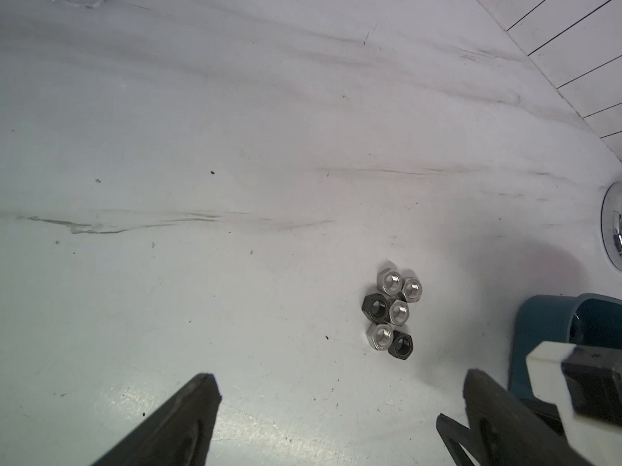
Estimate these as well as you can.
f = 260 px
Q1. What's the camera's distance to pixel [30, 192]? Tell me briefly.
A1. 189 mm.

Q2. For this image, determine the depth of pixel [361, 139]. Tell me briefly.
A2. 267 mm, roughly.

Q3. Determine whether pixel [162, 438] or the nuts at [390, 312] is closer to the camera. Tell me briefly.
A3. It looks like pixel [162, 438] is nearer.

Q4. Tell me which of pixel [294, 166] and pixel [613, 239] is more distant from the lens. Tell me briefly.
A4. I'd go with pixel [613, 239].

Q5. How much more depth does pixel [457, 89] have than pixel [198, 29]? Tell me briefly.
A5. Around 87 mm deeper.

